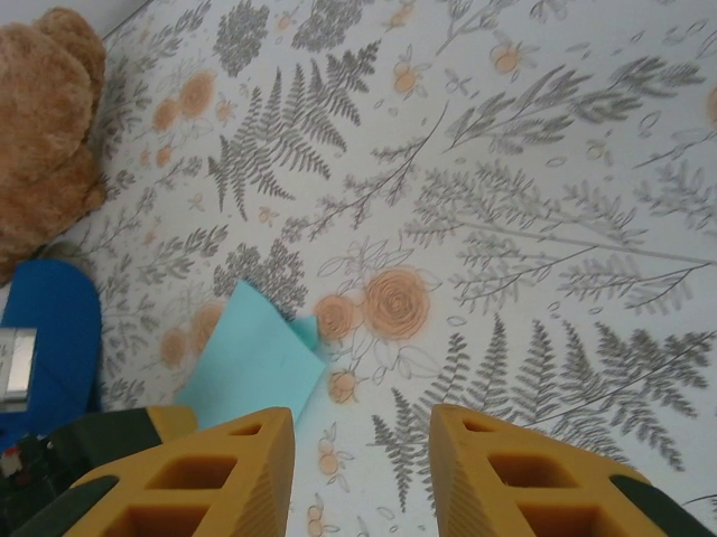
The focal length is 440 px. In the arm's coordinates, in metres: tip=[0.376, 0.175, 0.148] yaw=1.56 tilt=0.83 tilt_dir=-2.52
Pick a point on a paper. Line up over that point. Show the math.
Paper: pixel (254, 366)
Spot straight below the gripper: (518, 383)
Gap right in the image ≈ -0.159 m
Gap up in the image ≈ 0.006 m
Image right, in the arm's axes = (cos(yaw), sin(yaw)) = (cos(1.56), sin(1.56)) = (0.011, 1.000)
Image up, in the arm's axes = (-sin(yaw), cos(yaw)) = (-1.000, 0.011)
Move = gap right × image right + gap up × image up = -0.159 × (0.011, 1.000) + 0.006 × (-1.000, 0.011) = (-0.008, -0.159) m
New position = tip + move = (0.376, 0.175) + (-0.008, -0.159) = (0.368, 0.016) m
Length of the move = √((-0.008)² + (-0.159)²) = 0.159 m
Lined up before moving (within 0.02 m)? 0.159 ≥ 0.02, so no
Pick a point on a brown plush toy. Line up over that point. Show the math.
Brown plush toy: pixel (50, 58)
Spot straight below the gripper: (518, 383)
Gap right in the image ≈ -0.288 m
Gap up in the image ≈ 0.225 m
Image right, in the arm's axes = (cos(yaw), sin(yaw)) = (cos(1.56), sin(1.56)) = (0.011, 1.000)
Image up, in the arm's axes = (-sin(yaw), cos(yaw)) = (-1.000, 0.011)
Move = gap right × image right + gap up × image up = -0.288 × (0.011, 1.000) + 0.225 × (-1.000, 0.011) = (-0.228, -0.286) m
New position = tip + move = (0.376, 0.175) + (-0.228, -0.286) = (0.148, -0.111) m
Length of the move = √((-0.228)² + (-0.286)²) = 0.366 m
Lined up before moving (within 0.02 m)? 0.366 ≥ 0.02, so no
